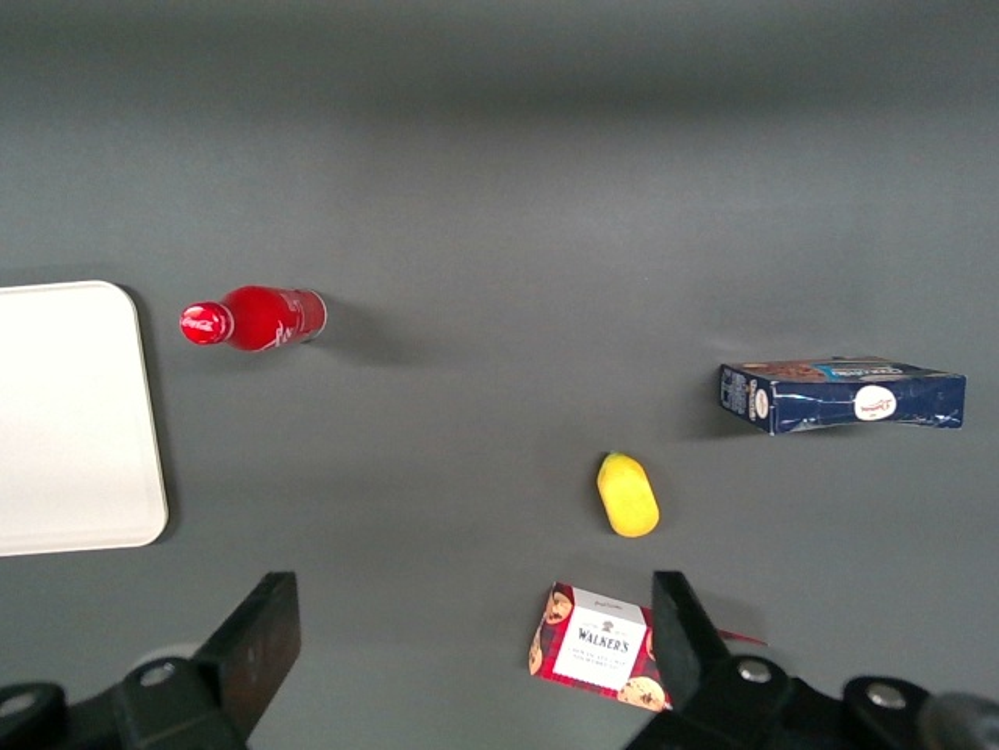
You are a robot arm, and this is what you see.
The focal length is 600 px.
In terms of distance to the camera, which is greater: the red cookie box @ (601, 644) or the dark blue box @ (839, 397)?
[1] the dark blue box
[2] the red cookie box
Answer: [2]
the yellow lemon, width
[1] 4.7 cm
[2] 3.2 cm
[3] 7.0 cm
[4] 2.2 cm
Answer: [1]
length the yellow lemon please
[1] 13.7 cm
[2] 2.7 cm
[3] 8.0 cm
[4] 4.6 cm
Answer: [3]
